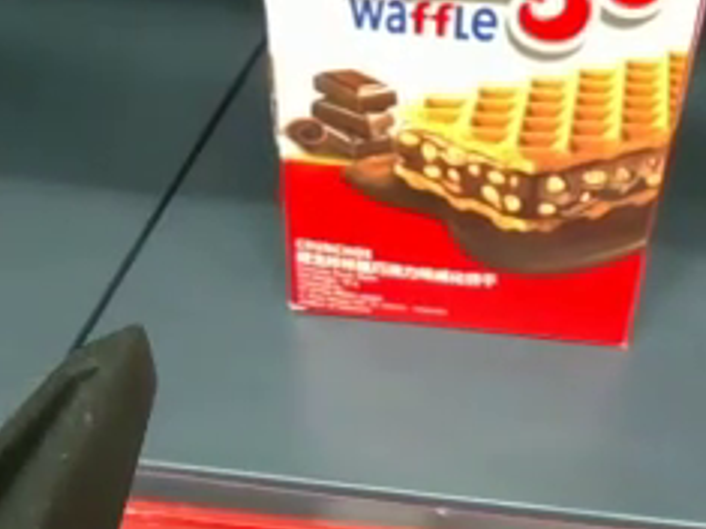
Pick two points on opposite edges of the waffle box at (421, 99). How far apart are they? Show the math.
Actual span ≈ 9.6 cm
Edges: (274, 99), (683, 99)
Span in pixels = 683 - 274 = 409 px
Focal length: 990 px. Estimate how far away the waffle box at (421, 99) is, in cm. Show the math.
Distance from the camera = focal length · actual span / span in pixels = 990 · 9.6 / 409 = 23.2 cm
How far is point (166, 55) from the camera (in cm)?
39.9
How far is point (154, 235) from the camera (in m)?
0.308
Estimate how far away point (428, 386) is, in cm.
26.0
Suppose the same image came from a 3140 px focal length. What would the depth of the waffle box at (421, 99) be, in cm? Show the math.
Distance from the camera = focal length · actual span / span in pixels = 3140 · 9.6 / 409 = 73.7 cm
